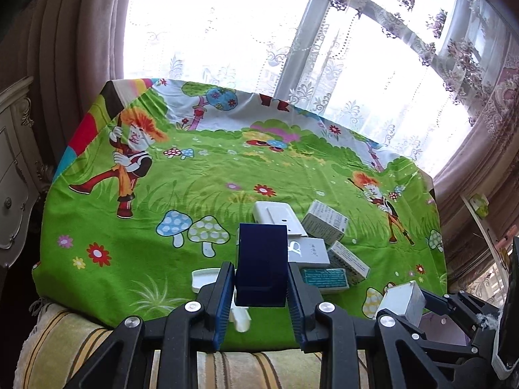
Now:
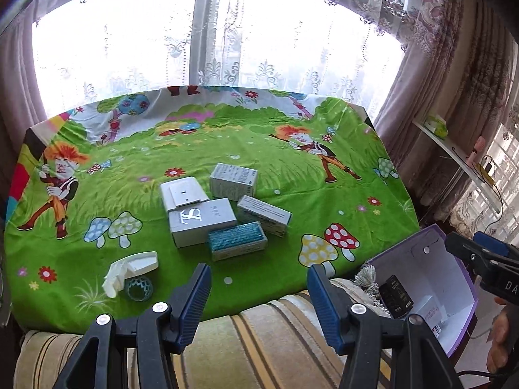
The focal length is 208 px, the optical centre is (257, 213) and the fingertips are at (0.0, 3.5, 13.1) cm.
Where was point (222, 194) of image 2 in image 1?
[312, 232]
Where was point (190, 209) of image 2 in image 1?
[291, 241]
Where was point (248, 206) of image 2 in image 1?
[339, 252]
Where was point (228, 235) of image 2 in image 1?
[321, 276]
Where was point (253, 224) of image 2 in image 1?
[340, 270]
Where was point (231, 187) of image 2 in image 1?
[324, 228]
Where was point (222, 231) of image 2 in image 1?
[314, 271]
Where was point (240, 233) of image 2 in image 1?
[330, 277]
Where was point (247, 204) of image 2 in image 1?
[338, 250]
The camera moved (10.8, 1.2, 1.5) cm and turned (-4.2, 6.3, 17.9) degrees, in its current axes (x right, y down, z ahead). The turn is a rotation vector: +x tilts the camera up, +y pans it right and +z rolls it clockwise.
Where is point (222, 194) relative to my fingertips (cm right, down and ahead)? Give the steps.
Same point in image 1: (312, 232)
Lens distortion: small
Corrected for the turn = (312, 232) rotated by (4.2, -6.3, -17.9) degrees = (289, 203)
Parallax in x = 289 - 222 = 67 px
Pixels from centre = 289 - 257 = 32 px
Depth = (focal length * move right - pixels from centre * move ahead) / parallax = (208 * 10.8 - 32 * 1.5) / 67 = (2246.4 - 48) / 67 = 2198.4 / 67 = 32.8 cm
Right of the camera ≈ -5.7 cm
Down from the camera ≈ -3.0 cm
Offset = (right, down, depth) - fingertips = (-5.7, -3.0, 32.8) - (0.0, 3.5, 13.1) = (-5.7, -6.5, 19.7) cm
Between the fingers? no
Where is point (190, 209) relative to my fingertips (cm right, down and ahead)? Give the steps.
Same point in image 1: (291, 241)
Lens distortion: small
Corrected for the turn = (291, 241) rotated by (4.2, -6.3, -17.9) degrees = (273, 218)
Parallax in x = 273 - 190 = 83 px
Pixels from centre = 273 - 257 = 16 px
Depth = (focal length * move right - pixels from centre * move ahead) / parallax = (208 * 10.8 - 16 * 1.5) / 83 = (2246.4 - 24) / 83 = 2222.4 / 83 = 26.8 cm
Right of the camera ≈ -9.0 cm
Down from the camera ≈ -0.5 cm
Offset = (right, down, depth) - fingertips = (-9.0, -0.5, 26.8) - (0.0, 3.5, 13.1) = (-9.0, -4.0, 13.7) cm
Between the fingers? no
